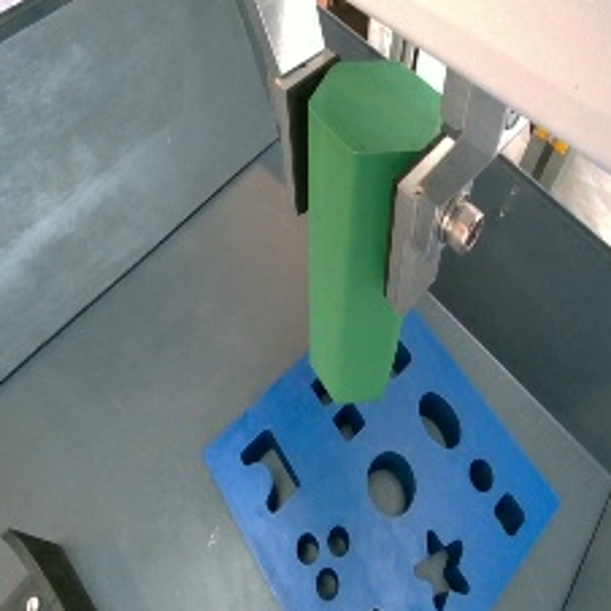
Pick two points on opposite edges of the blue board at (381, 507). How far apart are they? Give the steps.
Physical size: about 22.7 cm
Edges: (274, 589), (496, 421)
Size in pixels = sqrt((496 - 274)^2 + (589 - 421)^2) = 278 px
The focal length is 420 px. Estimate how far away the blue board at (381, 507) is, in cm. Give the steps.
Distance from the camera = focal length * physical size / size in pixels = 420 * 22.7 / 278 = 34.3 cm
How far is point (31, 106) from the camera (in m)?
0.433
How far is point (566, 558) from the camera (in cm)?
40.3
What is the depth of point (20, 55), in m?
0.426
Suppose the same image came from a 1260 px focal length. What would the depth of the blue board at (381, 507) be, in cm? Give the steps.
Distance from the camera = focal length * physical size / size in pixels = 1260 * 22.7 / 278 = 102.9 cm
